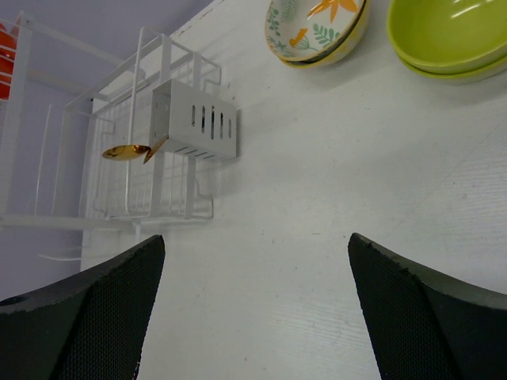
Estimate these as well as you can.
(1) Which way to the green bowl seen at column 440, row 36 from the tool tip, left or right?
Options: left | right
Solution: right
(2) What's the along-axis gap between the gripper tips and the green bowl seen at column 440, row 36?
Options: 76.8 cm | 10.8 cm | 39.9 cm | 20.8 cm
Solution: 20.8 cm
